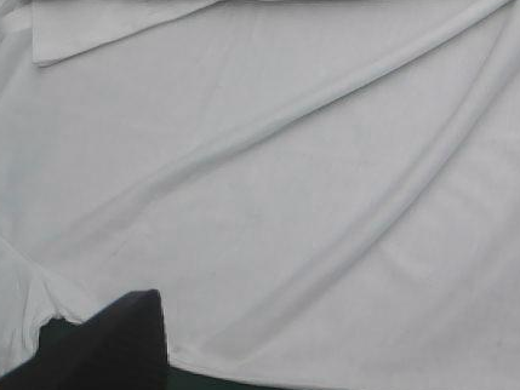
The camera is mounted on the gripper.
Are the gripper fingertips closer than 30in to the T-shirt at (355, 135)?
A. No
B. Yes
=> B. Yes
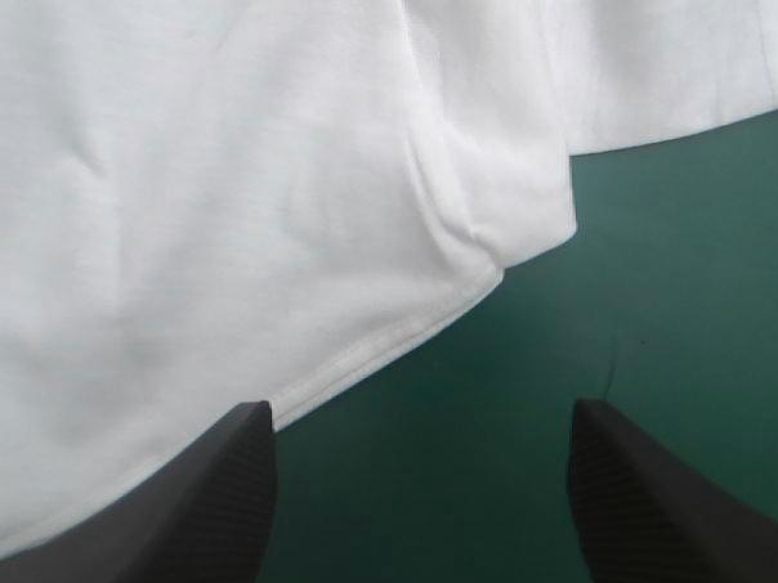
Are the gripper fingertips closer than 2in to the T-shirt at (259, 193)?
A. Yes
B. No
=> B. No
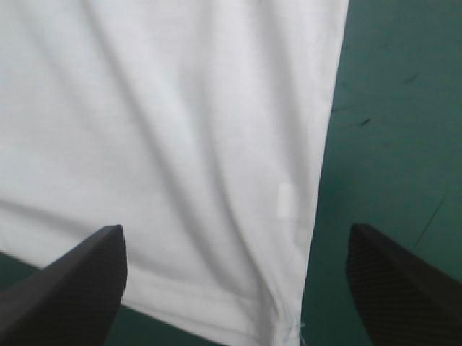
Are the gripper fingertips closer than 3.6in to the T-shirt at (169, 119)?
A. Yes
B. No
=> B. No
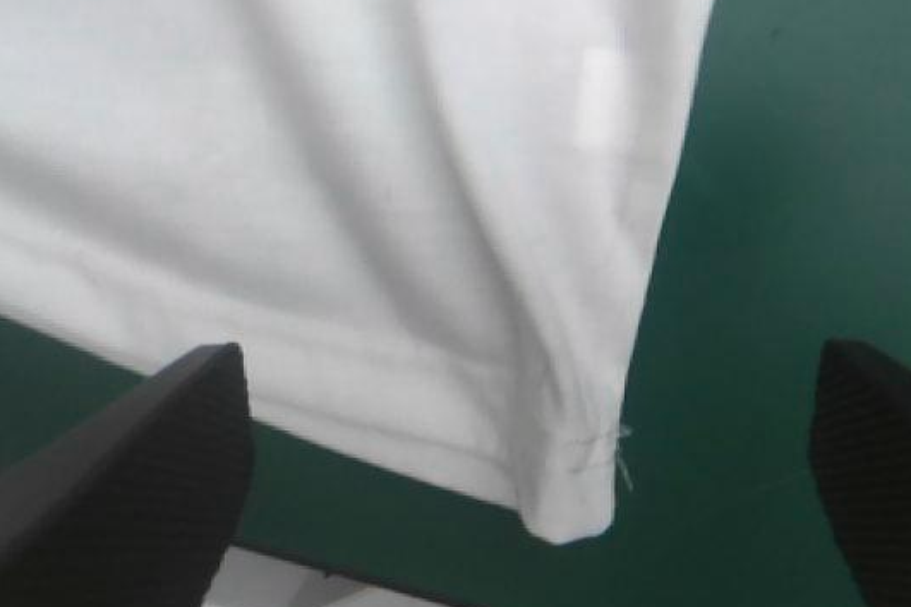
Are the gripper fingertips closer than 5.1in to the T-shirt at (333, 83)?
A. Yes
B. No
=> A. Yes
